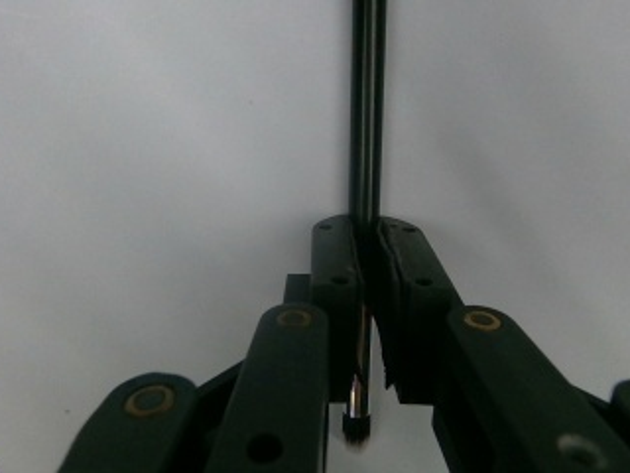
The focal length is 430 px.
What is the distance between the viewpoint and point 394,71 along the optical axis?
98mm

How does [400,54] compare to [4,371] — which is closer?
[400,54]

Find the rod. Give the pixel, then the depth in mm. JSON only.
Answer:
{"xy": [367, 109], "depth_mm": 93}

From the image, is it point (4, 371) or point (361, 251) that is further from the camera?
point (4, 371)

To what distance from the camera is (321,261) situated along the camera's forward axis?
0.262 ft

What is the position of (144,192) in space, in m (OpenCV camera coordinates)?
(-0.042, -0.011, 0.106)

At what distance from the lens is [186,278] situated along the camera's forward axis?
111 millimetres

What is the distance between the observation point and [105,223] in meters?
0.108

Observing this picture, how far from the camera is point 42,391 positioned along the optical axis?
0.394ft

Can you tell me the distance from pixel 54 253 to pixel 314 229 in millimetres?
68

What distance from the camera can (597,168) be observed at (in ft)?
0.335

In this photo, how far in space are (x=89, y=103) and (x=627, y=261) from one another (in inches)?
5.47

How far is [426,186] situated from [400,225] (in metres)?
0.017

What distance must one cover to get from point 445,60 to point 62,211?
10.0 cm

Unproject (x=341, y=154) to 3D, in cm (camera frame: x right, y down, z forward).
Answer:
(0.7, -2.0, 10.3)

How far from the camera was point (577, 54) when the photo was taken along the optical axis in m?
0.096

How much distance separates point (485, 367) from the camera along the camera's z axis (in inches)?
2.36
